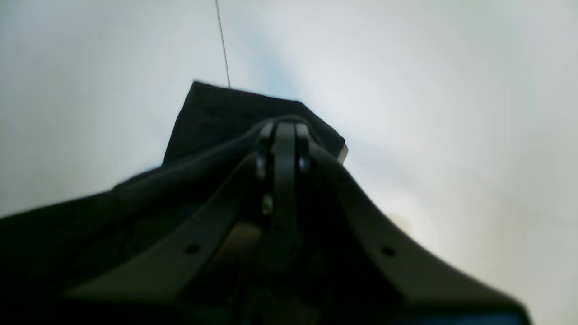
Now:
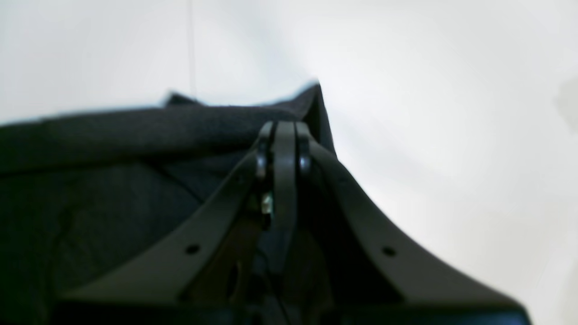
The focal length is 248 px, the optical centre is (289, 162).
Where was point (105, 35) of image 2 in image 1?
[144, 22]
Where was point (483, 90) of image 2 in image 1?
[492, 24]
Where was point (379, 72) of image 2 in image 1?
[392, 21]
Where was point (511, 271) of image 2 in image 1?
[531, 186]
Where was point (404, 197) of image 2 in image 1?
[424, 130]
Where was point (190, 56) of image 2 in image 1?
[219, 29]
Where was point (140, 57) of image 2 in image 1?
[176, 36]
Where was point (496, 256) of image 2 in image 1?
[516, 174]
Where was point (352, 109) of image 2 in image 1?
[369, 57]
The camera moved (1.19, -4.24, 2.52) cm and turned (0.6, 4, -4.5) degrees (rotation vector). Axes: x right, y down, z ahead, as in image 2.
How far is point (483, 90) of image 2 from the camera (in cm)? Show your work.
In image 1: (492, 24)
Lens distortion: small
With the camera's turn undone = (492, 24) rotated by (-0.6, -4, 4.5) degrees = (473, 49)
Parallax in y = 49 − 90 = -41 px
Pixels from centre = 49 − 162 = -113 px
Depth = (focal length × move down − pixels from centre × move ahead) ÷ parallax = (248 × (-4.24) − (-113) × 2.52) ÷ (-41) = (-1051.52 − (-284.76)) ÷ (-41) = -766.76 ÷ (-41) = 18.7 cm
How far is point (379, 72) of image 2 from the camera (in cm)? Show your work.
In image 1: (392, 21)
Lens distortion: small
With the camera's turn undone = (392, 21) rotated by (-0.6, -4, 4.5) degrees = (382, 36)
Parallax in y = 36 − 72 = -36 px
Pixels from centre = 36 − 162 = -126 px
Depth = (focal length × move down − pixels from centre × move ahead) ÷ parallax = (248 × (-4.24) − (-126) × 2.52) ÷ (-36) = (-1051.52 − (-317.52)) ÷ (-36) = -734 ÷ (-36) = 20.4 cm
